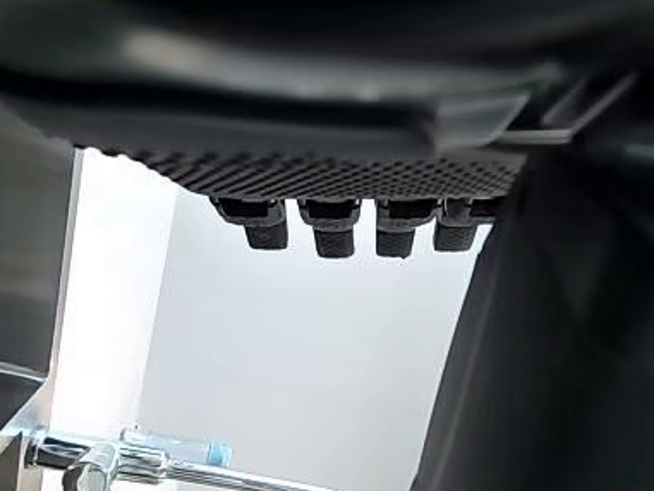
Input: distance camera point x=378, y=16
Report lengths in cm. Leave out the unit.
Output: 4.7
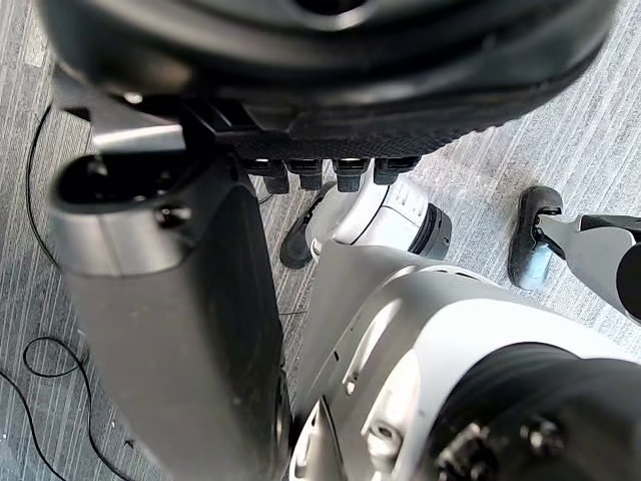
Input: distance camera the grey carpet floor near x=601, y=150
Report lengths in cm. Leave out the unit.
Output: 57.3
